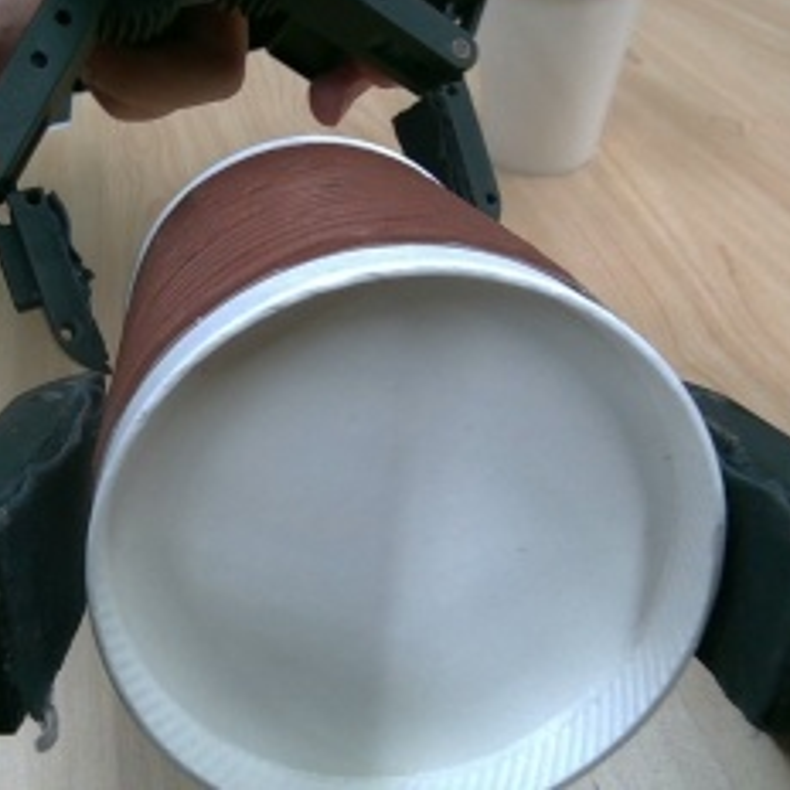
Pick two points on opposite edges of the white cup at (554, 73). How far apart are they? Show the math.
Real size ≈ 5.8 cm
Edges: (481, 73), (618, 73)
Size in pixels = 618 - 481 = 137 px
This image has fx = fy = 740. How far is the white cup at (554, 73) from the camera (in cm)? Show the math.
Depth = focal length × real size / size in pixels = 740 × 5.8 / 137 = 31.3 cm
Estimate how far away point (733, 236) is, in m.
0.304
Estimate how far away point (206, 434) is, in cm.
7.1
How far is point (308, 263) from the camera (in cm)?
6.7
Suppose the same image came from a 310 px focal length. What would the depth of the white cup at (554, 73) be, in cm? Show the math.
Depth = focal length × real size / size in pixels = 310 × 5.8 / 137 = 13.1 cm
